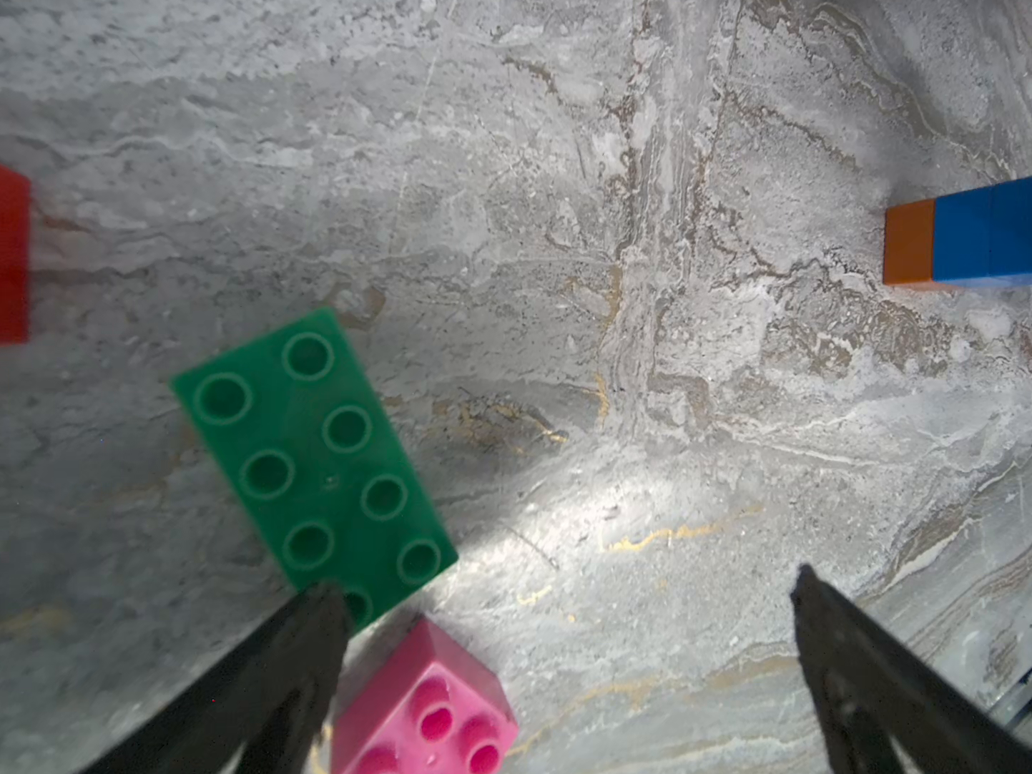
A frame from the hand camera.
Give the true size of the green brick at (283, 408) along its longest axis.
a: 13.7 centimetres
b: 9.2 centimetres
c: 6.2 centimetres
c
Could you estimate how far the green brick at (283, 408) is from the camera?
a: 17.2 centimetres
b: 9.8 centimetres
b
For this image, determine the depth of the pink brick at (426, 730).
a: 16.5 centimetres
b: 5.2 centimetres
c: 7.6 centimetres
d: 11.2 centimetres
d
